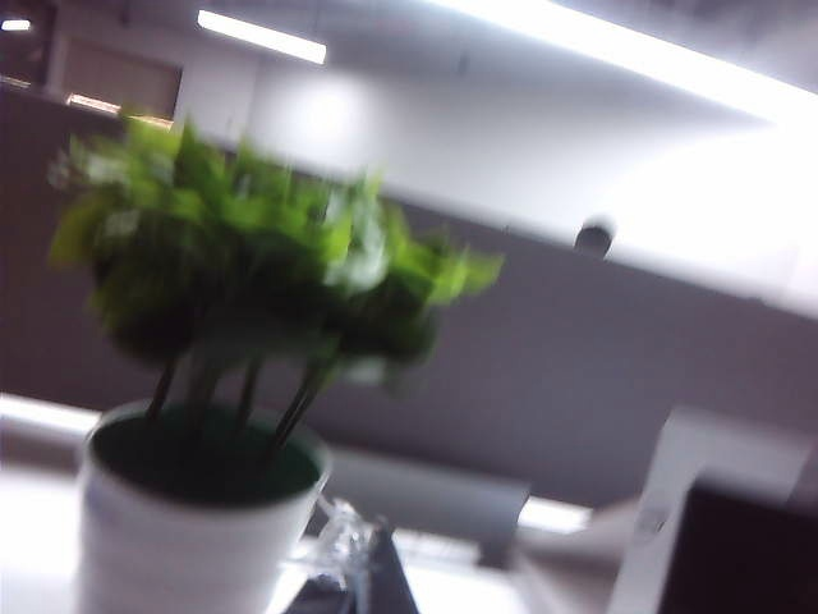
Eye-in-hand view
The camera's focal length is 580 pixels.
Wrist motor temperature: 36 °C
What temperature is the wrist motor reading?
The wrist motor is at 36 °C.
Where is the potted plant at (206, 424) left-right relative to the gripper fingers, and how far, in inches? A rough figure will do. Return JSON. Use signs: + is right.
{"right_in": -6}
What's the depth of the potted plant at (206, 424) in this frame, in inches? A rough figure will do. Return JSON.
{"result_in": 17}
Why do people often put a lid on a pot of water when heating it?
A lid keeps the heat in, so the water boils sooner.
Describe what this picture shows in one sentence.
A blurry, tilted view shows a green leafy plant in a white pot on a white surface, with a grey partition behind it and bright ceiling lights above.
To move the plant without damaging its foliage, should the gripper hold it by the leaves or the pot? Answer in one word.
Pot
